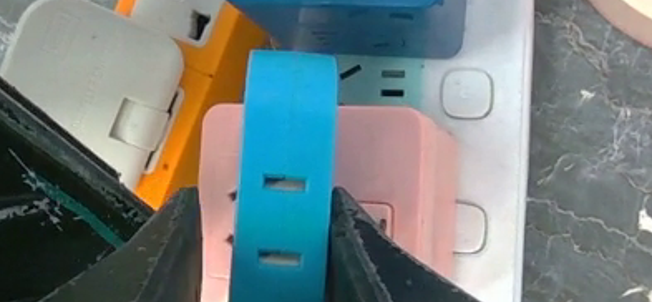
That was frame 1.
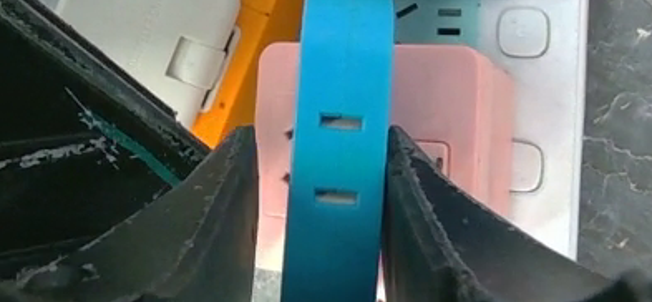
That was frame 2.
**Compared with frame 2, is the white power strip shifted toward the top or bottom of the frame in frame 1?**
bottom

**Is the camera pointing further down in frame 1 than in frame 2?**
no

